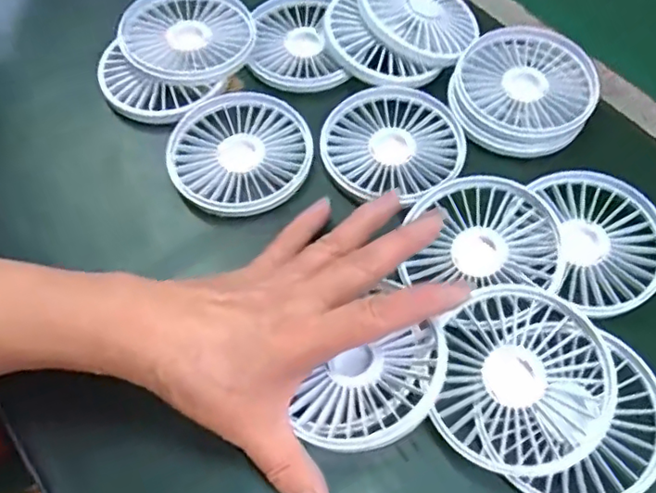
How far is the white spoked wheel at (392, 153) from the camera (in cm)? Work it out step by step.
Edges: (319, 146), (467, 146)
True size ≈ 9.4 cm
Apparent size = 467 - 319 = 148 px
Focal length ≈ 590 px
Distance from the camera = focal length * true size / apparent size = 590 * 9.4 / 148 = 37.5 cm
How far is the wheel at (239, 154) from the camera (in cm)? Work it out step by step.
Edges: (165, 154), (314, 154)
True size ≈ 9.4 cm
Apparent size = 314 - 165 = 149 px
Distance from the camera = focal length * true size / apparent size = 590 * 9.4 / 149 = 37.2 cm
